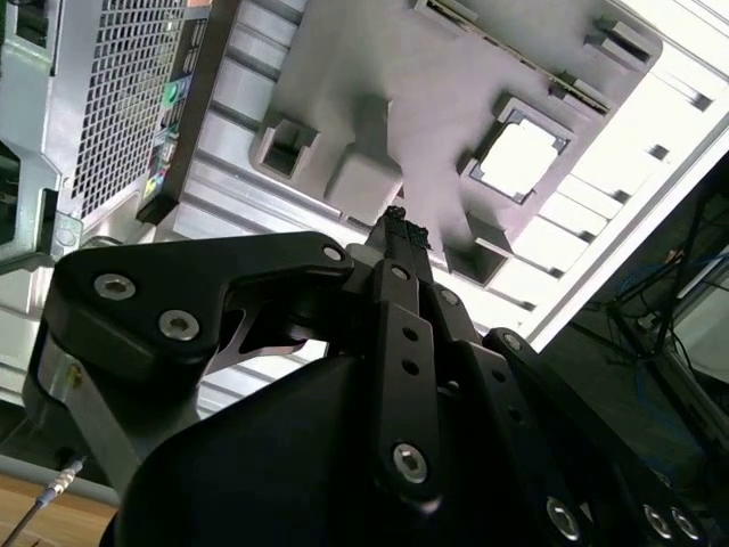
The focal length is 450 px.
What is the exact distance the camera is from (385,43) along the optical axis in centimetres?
29.7

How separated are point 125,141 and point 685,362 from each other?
1270mm

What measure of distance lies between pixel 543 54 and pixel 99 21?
258 mm

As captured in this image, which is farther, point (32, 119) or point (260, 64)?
point (260, 64)

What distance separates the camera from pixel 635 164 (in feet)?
1.11

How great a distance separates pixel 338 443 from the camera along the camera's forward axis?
69 mm

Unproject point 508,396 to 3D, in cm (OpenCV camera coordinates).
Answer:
(2.8, 2.4, 8.7)

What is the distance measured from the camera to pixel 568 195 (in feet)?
1.16

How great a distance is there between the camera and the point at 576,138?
312 mm

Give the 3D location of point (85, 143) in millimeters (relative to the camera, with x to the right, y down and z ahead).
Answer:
(-124, -58, 201)

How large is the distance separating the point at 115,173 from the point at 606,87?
1.043 ft

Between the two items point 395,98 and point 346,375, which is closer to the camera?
point 346,375

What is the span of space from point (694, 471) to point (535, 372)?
2266mm

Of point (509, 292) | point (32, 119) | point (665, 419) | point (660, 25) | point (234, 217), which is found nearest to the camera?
point (32, 119)

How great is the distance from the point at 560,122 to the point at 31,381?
0.33 meters

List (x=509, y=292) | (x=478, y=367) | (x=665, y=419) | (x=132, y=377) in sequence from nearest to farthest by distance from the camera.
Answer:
(x=132, y=377) → (x=478, y=367) → (x=509, y=292) → (x=665, y=419)

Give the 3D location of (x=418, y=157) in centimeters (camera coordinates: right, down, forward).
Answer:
(4.2, -8.4, 33.6)

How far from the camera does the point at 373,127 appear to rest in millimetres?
260

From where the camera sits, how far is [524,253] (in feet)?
1.26

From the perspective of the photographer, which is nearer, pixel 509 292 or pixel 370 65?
pixel 370 65

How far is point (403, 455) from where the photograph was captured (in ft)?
0.21

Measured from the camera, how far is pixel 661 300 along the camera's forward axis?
4.301 feet
